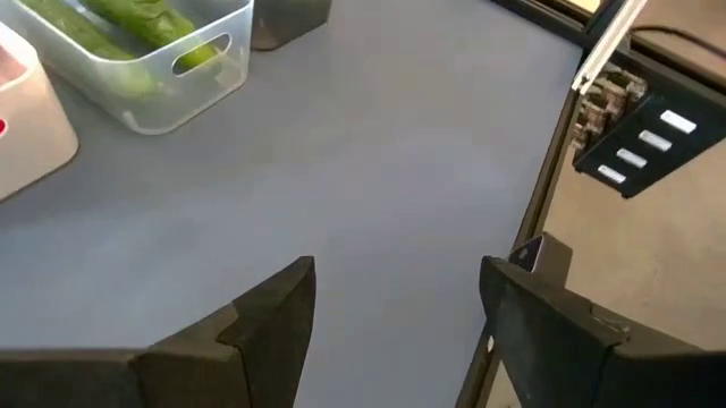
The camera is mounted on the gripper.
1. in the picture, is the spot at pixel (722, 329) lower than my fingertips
yes
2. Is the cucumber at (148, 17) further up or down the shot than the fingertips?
up
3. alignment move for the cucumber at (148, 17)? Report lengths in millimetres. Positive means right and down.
(-210, -105)
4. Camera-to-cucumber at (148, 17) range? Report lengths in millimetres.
331
